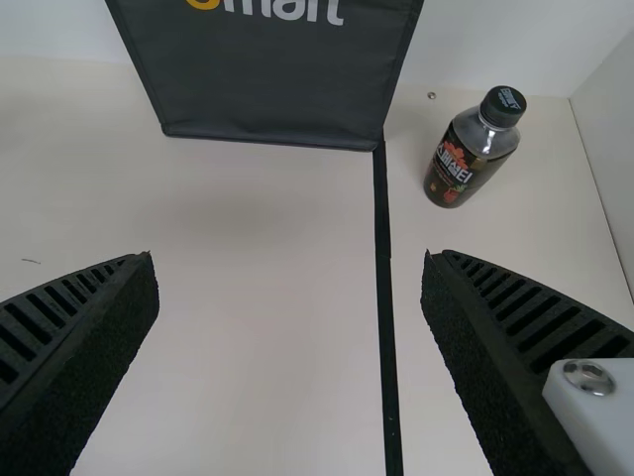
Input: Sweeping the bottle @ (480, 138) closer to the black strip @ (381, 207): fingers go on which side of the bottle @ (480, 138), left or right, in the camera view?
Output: right
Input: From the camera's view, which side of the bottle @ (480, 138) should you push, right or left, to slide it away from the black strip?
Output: left
